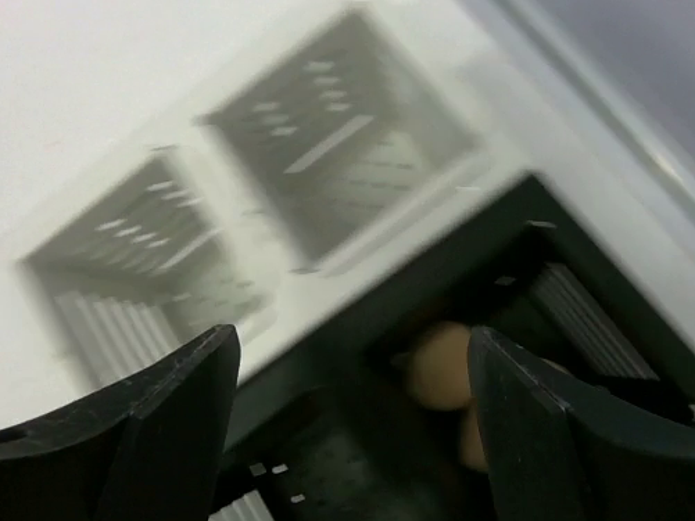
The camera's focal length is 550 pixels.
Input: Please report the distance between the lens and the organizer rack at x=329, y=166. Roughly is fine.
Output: 12 inches.
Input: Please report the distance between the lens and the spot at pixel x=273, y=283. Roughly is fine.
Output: 7 inches.
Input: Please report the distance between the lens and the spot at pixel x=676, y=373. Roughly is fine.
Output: 6 inches.
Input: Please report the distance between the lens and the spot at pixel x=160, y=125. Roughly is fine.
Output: 8 inches.
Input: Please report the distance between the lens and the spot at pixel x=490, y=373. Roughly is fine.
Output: 5 inches.
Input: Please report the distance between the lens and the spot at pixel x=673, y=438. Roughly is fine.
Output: 3 inches.
